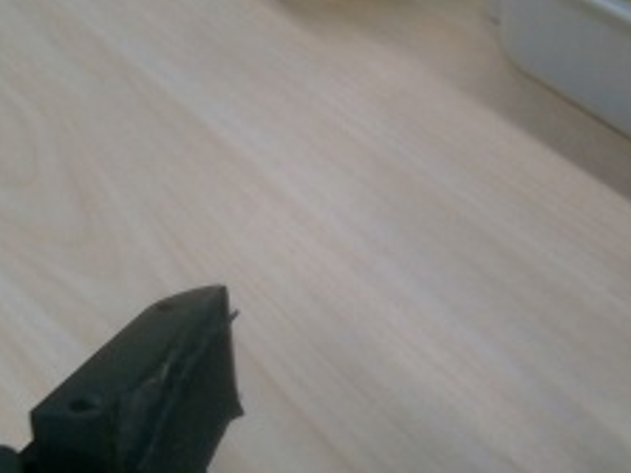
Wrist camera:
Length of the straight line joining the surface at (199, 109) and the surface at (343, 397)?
10.5 cm
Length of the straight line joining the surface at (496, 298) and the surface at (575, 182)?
4.2 cm
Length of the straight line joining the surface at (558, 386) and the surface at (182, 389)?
8.6 cm
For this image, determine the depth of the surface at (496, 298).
14.1 cm
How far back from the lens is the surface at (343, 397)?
13.5 cm
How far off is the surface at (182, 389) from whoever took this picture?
7.7 cm
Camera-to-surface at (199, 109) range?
19.7 cm
